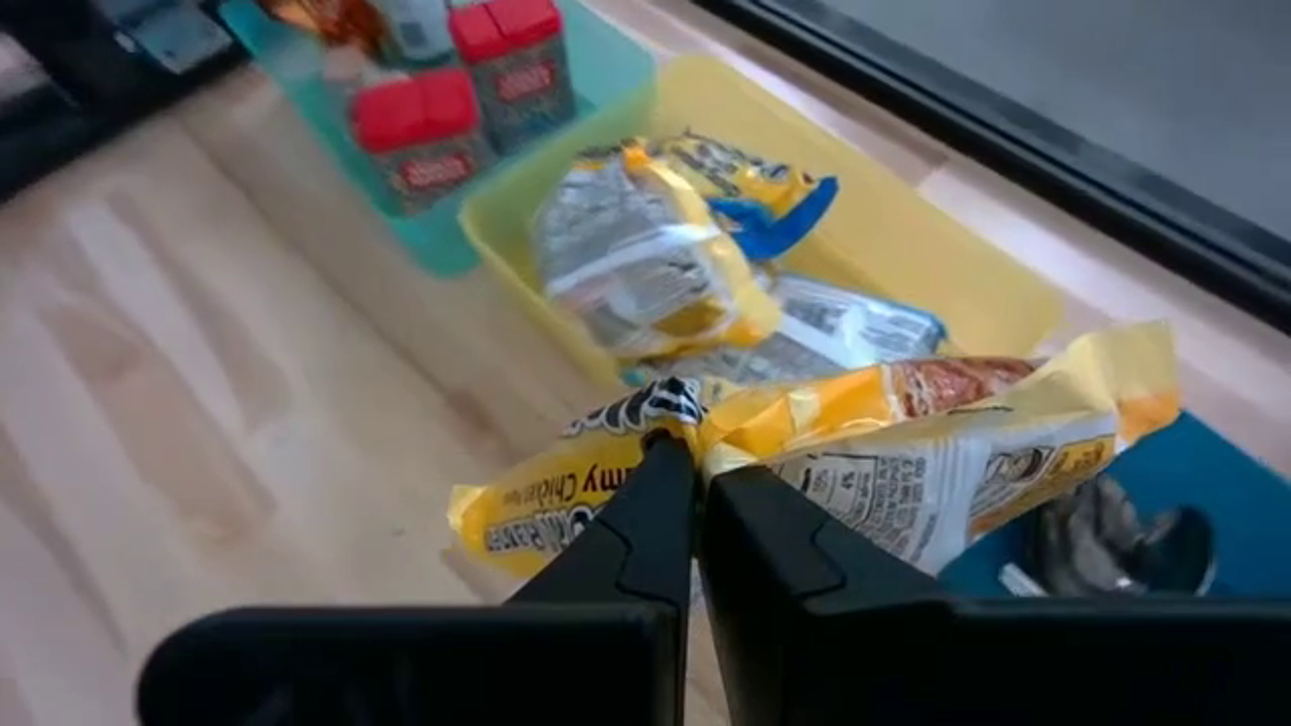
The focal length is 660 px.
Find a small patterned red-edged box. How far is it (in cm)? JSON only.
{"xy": [414, 113], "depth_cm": 35.6}
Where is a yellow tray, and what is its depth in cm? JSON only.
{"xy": [884, 249], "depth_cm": 37.6}
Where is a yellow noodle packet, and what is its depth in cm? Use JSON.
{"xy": [930, 444], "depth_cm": 10.8}
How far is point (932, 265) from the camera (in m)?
0.357
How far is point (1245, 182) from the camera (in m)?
0.424
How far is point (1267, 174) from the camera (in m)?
0.427
